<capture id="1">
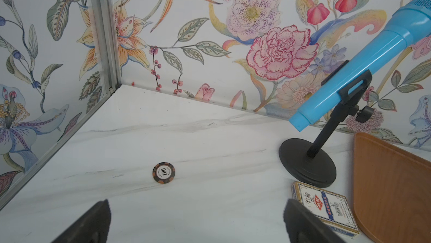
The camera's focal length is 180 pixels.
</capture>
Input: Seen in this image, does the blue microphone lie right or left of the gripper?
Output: right
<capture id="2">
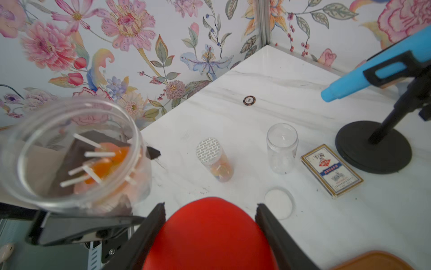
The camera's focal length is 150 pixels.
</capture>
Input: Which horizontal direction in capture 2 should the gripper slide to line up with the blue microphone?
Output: right
